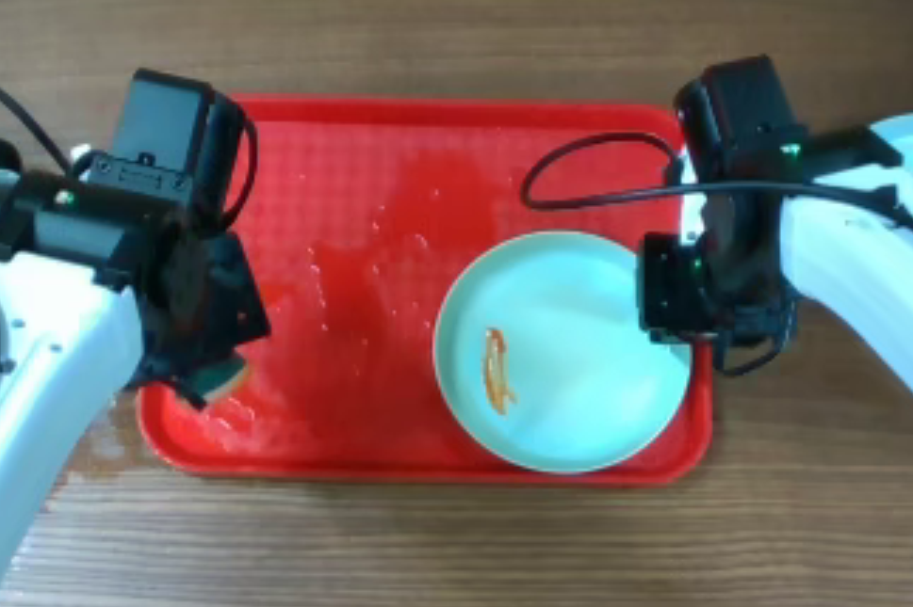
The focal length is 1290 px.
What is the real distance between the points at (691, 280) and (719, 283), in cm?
3.6
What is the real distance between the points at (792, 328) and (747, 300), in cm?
6.5
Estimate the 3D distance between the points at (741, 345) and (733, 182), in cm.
20.1
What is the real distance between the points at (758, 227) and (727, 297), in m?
0.118
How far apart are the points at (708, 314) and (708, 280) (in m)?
0.035
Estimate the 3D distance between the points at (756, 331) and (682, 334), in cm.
4.7
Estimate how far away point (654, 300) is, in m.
0.820
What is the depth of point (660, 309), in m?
0.819
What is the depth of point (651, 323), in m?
0.816
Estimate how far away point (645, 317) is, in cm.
81.9
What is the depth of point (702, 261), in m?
0.783
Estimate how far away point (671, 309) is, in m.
0.820
